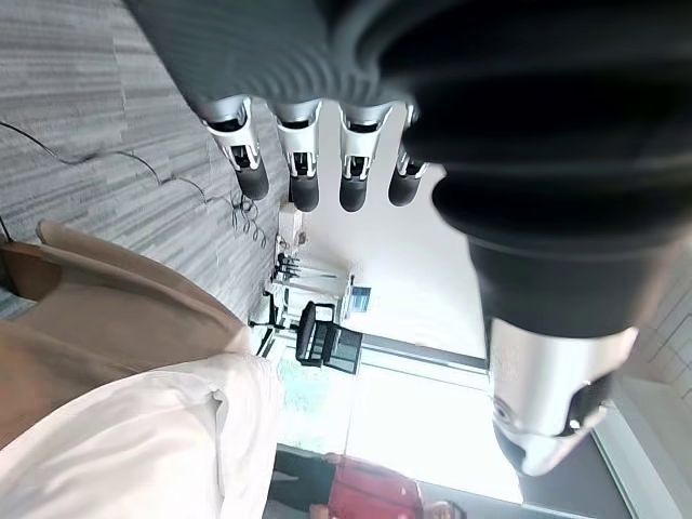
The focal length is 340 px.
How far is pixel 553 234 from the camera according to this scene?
71mm

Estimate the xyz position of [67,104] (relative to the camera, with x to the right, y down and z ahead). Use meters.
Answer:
(-0.660, -0.406, 0.783)

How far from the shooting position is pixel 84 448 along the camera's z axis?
1.140ft

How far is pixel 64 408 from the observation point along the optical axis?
356 millimetres

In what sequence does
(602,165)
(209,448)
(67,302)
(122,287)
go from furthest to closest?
(122,287)
(67,302)
(209,448)
(602,165)

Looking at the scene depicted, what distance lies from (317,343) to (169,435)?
178.6cm

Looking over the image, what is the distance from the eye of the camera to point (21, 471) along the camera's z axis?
314 mm

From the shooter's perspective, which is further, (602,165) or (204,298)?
(204,298)

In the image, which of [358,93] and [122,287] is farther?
[122,287]

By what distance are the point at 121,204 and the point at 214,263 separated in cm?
63.0

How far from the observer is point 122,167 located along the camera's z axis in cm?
97.2

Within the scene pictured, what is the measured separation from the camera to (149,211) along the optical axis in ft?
3.637

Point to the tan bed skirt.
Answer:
[97,324]

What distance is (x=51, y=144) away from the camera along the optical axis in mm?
764

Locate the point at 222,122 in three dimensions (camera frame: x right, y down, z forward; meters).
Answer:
(-0.042, -0.051, 0.110)

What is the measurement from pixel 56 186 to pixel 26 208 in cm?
8.6

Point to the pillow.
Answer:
(152, 431)

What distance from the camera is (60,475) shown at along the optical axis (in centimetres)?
32.5

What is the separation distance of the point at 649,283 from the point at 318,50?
0.310 feet
